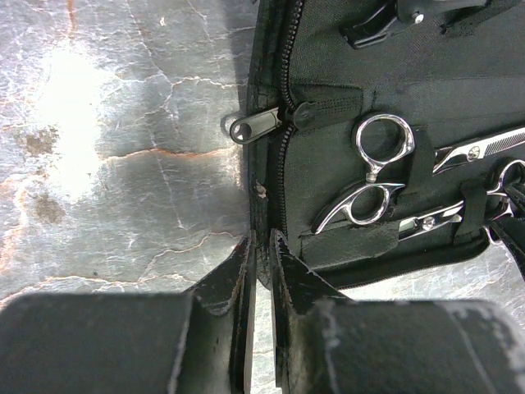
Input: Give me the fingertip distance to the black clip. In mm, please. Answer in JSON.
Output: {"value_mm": 108}
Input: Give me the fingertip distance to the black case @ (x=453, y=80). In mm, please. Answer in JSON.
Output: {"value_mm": 121}
